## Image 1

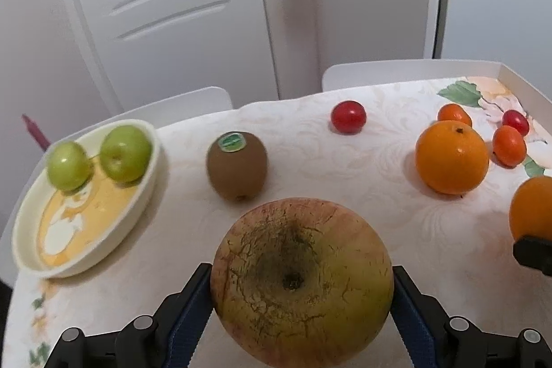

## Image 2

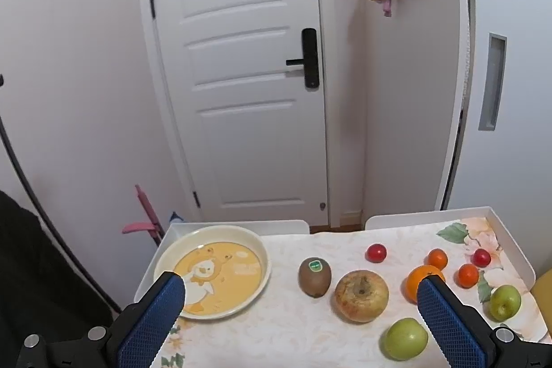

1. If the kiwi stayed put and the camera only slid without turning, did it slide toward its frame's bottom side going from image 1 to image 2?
no
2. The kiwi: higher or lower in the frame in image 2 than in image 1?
lower
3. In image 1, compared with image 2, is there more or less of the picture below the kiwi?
more
